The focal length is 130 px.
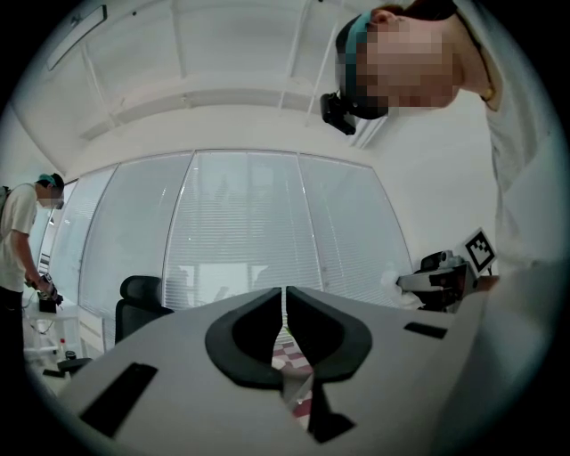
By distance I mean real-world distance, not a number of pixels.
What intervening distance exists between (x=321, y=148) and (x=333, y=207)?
858 millimetres

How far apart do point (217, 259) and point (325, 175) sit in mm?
1261

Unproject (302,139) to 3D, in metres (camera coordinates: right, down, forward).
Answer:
(0.224, -1.078, 1.504)

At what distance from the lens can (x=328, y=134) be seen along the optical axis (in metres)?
1.683

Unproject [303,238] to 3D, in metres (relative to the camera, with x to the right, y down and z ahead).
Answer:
(0.143, 0.098, 1.012)

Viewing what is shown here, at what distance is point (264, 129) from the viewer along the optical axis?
1.451 meters

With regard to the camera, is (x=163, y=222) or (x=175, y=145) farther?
(x=175, y=145)

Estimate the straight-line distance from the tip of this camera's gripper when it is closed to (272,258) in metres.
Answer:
0.821

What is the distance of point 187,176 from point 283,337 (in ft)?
4.817

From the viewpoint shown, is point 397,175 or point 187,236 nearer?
point 187,236

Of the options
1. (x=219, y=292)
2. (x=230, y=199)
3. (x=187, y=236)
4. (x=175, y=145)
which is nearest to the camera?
(x=219, y=292)

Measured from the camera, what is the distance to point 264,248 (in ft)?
3.037

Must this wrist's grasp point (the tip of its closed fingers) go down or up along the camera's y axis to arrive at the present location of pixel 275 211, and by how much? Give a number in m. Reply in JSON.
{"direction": "up", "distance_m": 0.164}

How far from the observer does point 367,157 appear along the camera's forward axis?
168.0 centimetres

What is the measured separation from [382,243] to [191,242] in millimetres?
1656

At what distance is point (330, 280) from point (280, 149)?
136.9 cm

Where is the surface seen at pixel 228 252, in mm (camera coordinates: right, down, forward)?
(-379, 184, 862)

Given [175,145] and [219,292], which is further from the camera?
[175,145]

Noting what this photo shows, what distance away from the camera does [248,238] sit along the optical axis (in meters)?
0.930

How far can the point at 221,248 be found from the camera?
0.863 metres

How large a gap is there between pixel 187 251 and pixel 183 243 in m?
0.071

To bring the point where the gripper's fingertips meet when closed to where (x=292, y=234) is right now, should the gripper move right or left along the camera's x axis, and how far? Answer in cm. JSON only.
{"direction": "right", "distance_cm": 5.3}

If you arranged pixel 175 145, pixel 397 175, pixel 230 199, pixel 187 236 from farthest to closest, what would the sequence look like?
pixel 397 175, pixel 175 145, pixel 230 199, pixel 187 236

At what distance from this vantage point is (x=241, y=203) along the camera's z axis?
3.350 ft

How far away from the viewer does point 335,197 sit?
1241mm

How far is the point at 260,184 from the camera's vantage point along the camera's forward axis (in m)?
1.124

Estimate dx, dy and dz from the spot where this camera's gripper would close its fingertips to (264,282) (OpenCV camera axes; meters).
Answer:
(-0.136, 0.323, 0.725)
